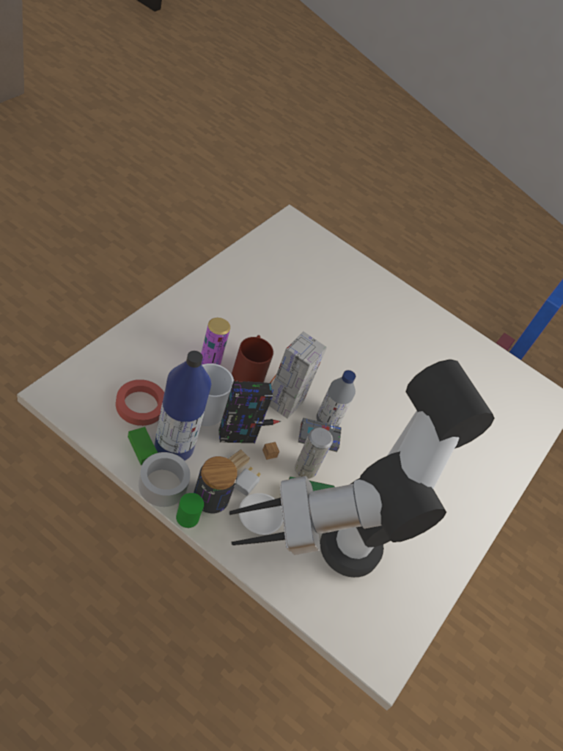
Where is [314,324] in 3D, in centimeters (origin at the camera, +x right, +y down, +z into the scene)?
(8.6, -13.4, 202.8)

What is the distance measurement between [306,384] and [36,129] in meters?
2.38

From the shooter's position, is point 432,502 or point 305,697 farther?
point 305,697

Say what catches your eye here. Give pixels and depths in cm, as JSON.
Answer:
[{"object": "can", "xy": [215, 341], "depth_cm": 177.1}]

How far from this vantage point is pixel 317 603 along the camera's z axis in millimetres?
1542

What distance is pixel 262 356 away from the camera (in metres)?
1.84

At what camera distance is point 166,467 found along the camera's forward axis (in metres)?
1.64

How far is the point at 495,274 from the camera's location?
3615 mm

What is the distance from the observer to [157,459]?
1.61 meters

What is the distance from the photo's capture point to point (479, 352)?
211.0 cm

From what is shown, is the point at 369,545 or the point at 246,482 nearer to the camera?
the point at 369,545

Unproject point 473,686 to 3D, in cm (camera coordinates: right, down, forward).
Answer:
(58.1, 94.4, 233.2)

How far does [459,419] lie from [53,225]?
2.40 meters

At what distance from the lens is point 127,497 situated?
2.45 m

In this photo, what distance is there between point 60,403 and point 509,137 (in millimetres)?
3205

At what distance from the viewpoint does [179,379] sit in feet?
4.86

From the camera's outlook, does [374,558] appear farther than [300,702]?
No

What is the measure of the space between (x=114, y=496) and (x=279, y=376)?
961 millimetres
